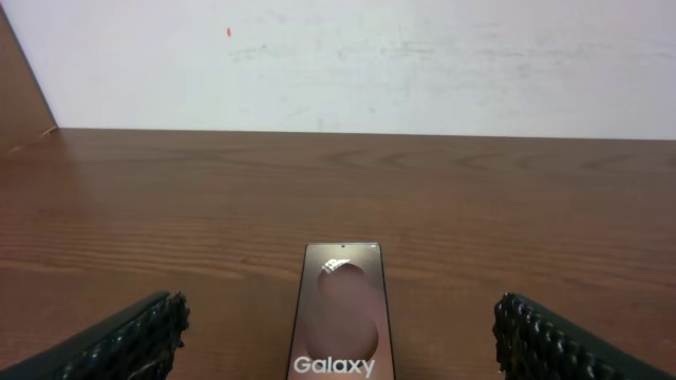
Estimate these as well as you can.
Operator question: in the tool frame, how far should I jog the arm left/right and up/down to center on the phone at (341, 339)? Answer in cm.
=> right 0.1cm, then down 14.3cm
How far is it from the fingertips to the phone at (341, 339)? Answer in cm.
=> 18.1cm
